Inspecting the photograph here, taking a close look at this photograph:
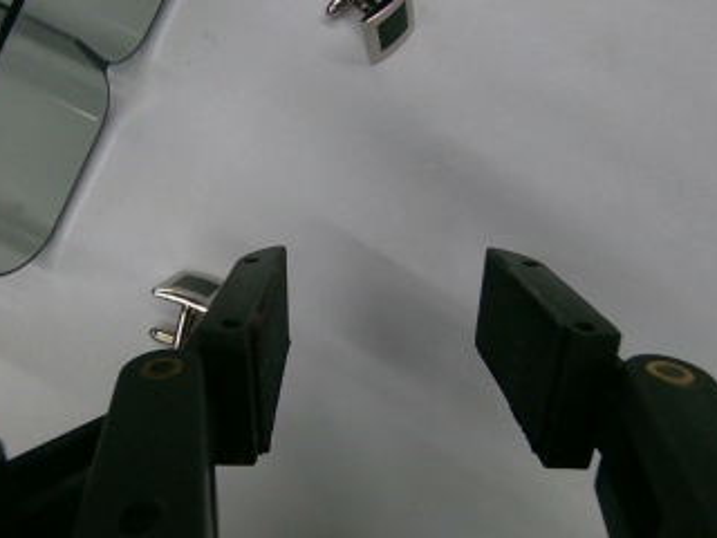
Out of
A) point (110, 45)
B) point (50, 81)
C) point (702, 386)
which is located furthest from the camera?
point (110, 45)

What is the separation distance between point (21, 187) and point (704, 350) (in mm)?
185

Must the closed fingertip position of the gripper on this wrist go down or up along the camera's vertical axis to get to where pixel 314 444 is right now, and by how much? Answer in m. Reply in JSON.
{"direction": "down", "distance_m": 0.040}

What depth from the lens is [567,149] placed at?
0.452 ft

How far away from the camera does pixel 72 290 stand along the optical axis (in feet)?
0.435

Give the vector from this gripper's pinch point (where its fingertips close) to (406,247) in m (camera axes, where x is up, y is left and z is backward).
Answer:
(0.014, -0.008, -0.024)

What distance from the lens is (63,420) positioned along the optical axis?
0.434 ft

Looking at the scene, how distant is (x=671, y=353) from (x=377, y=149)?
0.328ft

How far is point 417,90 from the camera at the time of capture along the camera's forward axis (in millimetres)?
137

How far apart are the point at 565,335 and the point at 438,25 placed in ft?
0.335

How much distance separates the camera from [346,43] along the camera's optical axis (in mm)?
136

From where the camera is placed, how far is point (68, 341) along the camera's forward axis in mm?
132

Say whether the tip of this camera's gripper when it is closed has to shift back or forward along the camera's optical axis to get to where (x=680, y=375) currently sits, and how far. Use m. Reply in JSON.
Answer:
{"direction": "back", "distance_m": 0.044}

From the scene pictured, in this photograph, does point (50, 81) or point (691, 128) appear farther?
point (691, 128)

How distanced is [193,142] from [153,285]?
42mm

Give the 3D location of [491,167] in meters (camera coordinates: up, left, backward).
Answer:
(0.028, -0.037, -0.137)

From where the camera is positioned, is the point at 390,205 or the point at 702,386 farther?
the point at 390,205

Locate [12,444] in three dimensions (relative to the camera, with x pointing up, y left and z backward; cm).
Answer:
(-4.9, 9.7, -13.2)

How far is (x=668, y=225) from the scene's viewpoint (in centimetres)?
13.9

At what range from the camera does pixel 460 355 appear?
13.6 centimetres

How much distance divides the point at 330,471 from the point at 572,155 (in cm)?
11.1

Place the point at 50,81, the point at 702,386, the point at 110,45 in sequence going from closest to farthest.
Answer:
the point at 702,386 < the point at 50,81 < the point at 110,45

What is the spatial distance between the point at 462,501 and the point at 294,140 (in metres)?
0.111

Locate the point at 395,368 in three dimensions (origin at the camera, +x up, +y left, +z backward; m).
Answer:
(-0.028, -0.010, -0.136)

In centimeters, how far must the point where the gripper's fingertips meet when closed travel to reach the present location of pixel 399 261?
2.7

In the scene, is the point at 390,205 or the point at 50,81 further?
the point at 390,205

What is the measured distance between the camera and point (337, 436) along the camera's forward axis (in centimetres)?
13.5
